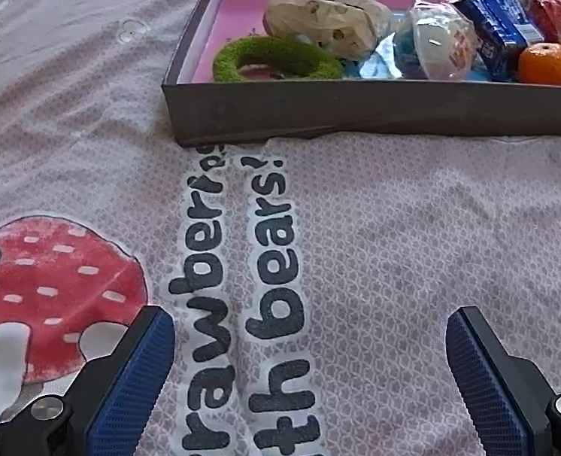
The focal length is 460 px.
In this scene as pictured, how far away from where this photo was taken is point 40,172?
0.23 meters

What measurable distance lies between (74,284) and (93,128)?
0.384 ft

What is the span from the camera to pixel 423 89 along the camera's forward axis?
225 millimetres

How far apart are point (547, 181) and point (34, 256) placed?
25.2cm

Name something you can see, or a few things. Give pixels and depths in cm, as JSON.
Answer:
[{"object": "bedspread", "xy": [398, 218], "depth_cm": 19.3}, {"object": "tray", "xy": [404, 116], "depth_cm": 23.8}]

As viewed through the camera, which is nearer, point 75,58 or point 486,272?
point 486,272

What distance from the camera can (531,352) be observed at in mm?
153

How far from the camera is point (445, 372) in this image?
0.498 feet

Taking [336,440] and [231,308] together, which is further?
[231,308]

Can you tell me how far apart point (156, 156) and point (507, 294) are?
7.24 inches

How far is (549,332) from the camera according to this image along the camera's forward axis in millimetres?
156

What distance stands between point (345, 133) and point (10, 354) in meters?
0.20

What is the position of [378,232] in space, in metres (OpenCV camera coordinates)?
(0.040, 0.002, 0.189)

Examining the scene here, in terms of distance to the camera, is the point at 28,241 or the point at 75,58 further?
the point at 75,58

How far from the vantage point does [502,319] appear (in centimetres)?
16.3

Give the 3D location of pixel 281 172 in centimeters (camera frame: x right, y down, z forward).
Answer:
(0.0, -2.7, 22.7)

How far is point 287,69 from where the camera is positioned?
28.7 centimetres

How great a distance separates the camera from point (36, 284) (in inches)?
7.01
